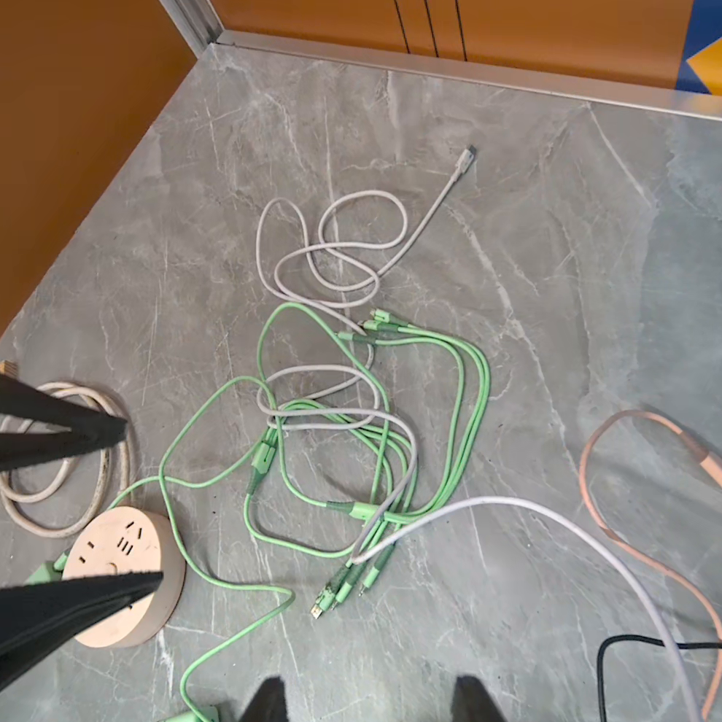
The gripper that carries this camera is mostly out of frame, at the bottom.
the round pink power strip L/R of the fingertips:
left
remaining end effector advance to the round pink power strip:
9.7 inches
